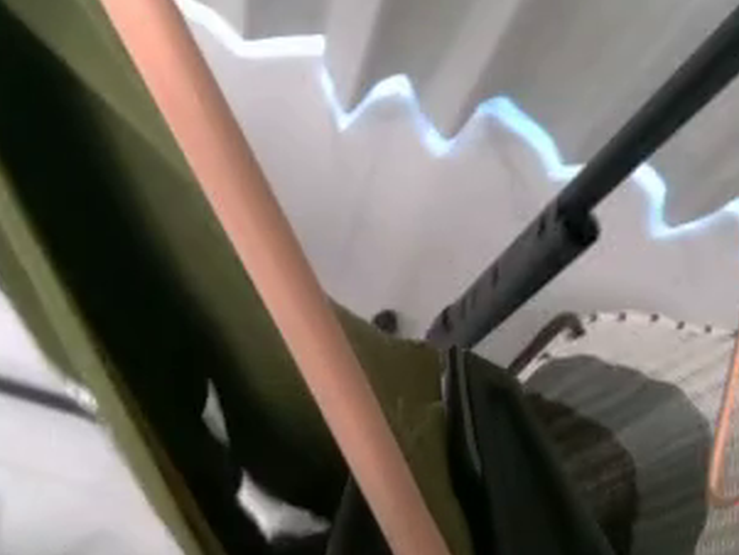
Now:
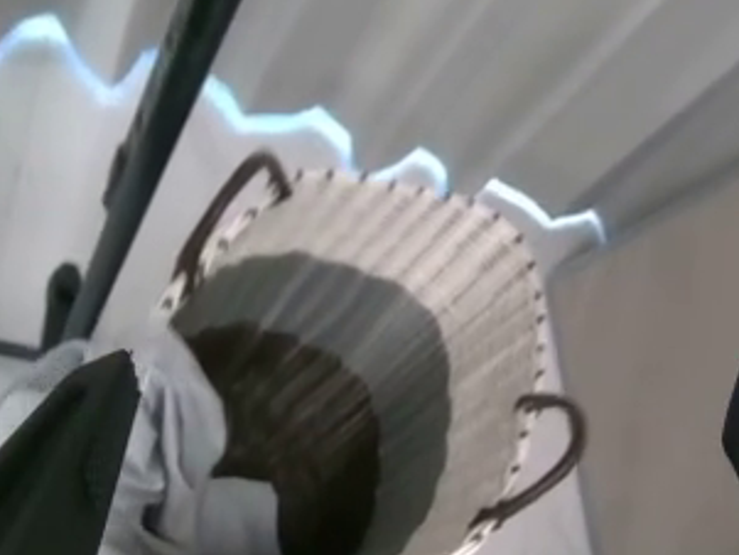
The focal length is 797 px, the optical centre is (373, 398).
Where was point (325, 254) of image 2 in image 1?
[611, 358]
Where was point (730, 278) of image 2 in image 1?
out of view
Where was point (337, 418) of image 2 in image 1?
[600, 481]
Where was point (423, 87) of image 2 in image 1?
out of view
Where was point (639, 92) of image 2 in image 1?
out of view
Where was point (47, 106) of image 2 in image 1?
[390, 158]
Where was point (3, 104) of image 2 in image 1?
[355, 156]
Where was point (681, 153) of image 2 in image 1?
out of view
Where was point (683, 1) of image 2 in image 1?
out of view
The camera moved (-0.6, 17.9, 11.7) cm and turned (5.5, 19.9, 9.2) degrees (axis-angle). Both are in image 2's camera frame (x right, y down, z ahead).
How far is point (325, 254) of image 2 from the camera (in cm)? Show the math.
In image 1: (611, 358)
Lens distortion: small
Without the rotation = (611, 358) rotated by (-5.5, -19.9, -9.2) degrees = (325, 421)
Shift in y = 421 - 254 = 167 px
Pixels from centre = 421 - 398 = 23 px
Depth = (focal length * move down - pixels from centre * move ahead) / shift = (797 * 17.9 - 23 * 11.7) / 167 = (14266.3 - 269.1) / 167 = 13997.2 / 167 = 83.8 cm
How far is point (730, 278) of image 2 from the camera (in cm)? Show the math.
In image 1: out of view, so can't triangulate
Depth by eye ≈ 117.6 cm
